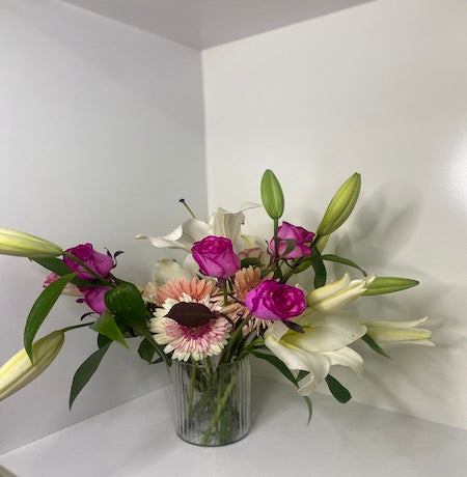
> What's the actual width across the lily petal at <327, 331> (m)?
0.046 m.
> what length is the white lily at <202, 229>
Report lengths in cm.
17.2 cm.
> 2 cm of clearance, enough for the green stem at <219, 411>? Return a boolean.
True
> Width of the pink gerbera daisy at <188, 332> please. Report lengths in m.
0.101 m.
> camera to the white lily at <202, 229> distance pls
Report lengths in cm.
112.6 cm.
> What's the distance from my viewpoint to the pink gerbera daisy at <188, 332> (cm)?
104.7 cm.
